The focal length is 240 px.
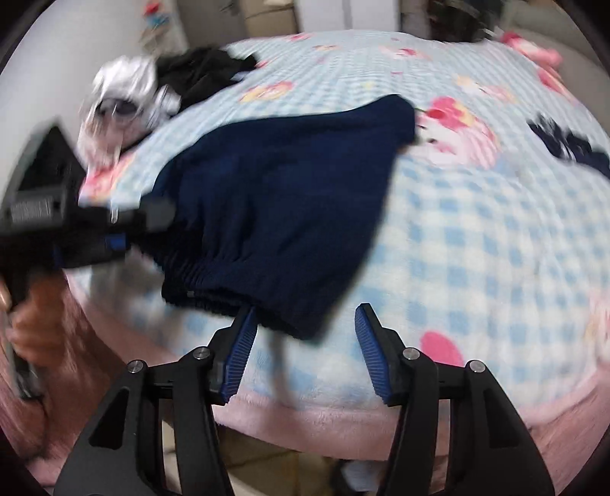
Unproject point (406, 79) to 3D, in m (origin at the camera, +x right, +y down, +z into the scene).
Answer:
(0.213, -0.347, 0.356)

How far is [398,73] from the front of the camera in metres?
0.383

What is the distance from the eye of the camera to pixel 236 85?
40.6 cm

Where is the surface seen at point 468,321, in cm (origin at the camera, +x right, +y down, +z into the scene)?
(9.8, 4.3, 10.9)

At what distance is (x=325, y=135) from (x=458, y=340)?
193 millimetres

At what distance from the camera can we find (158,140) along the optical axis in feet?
0.976

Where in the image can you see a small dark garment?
(568, 145)

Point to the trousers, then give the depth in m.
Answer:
(286,206), 0.156 m

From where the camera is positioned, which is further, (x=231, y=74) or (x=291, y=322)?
(x=231, y=74)

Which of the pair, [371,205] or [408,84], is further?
[408,84]

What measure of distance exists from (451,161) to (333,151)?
125 millimetres

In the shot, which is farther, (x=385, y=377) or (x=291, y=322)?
(x=291, y=322)

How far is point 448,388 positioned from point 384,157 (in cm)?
17.9

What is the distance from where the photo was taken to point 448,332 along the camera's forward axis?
4.29 inches

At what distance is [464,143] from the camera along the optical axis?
20.8 centimetres

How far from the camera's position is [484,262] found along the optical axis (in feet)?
0.395

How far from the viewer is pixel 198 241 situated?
145mm

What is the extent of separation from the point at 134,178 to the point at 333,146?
0.855 feet

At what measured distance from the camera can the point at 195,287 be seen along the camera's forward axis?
0.135 meters
